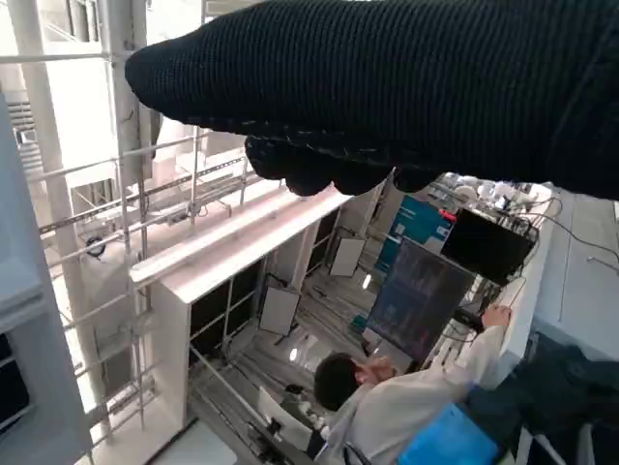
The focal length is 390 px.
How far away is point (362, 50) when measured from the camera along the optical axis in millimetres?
62

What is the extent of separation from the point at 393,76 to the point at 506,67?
0.053 feet

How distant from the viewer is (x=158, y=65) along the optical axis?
8.0 cm

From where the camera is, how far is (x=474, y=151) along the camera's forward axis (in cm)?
6.1

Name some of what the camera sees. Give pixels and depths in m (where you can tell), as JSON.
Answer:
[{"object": "person", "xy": [387, 407]}, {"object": "glove", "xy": [406, 86], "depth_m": 0.061}]

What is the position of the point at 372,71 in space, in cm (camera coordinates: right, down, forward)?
(1.0, -2.6, 6.2)

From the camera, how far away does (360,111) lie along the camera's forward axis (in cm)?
6.5

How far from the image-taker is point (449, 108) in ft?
0.194

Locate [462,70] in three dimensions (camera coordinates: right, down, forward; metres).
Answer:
(0.023, -0.024, 0.057)

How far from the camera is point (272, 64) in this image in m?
0.068

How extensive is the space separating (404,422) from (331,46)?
122.2cm

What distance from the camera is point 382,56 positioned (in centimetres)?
6.1

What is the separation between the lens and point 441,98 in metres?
0.059
